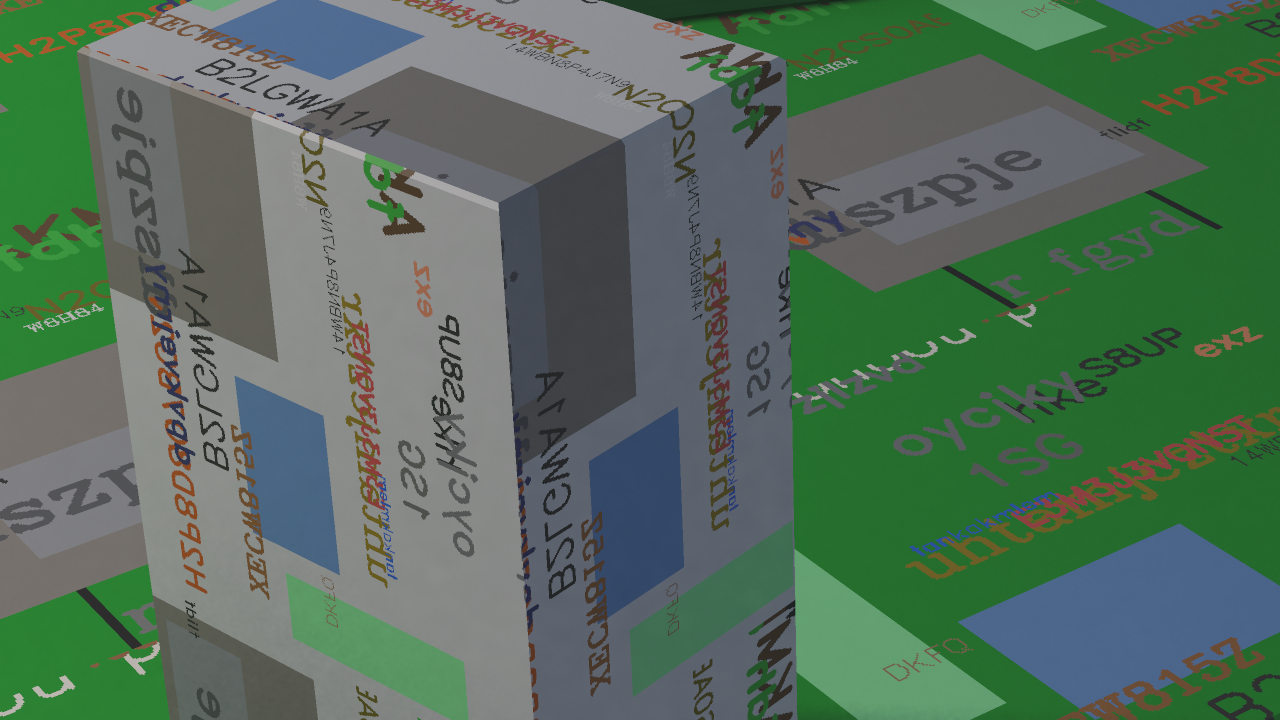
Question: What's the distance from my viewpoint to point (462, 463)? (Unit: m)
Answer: 0.469

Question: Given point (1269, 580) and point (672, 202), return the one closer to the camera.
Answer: point (672, 202)

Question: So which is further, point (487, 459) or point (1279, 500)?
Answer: point (1279, 500)

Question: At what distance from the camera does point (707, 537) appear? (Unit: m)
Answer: 0.504

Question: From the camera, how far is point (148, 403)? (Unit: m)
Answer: 0.521

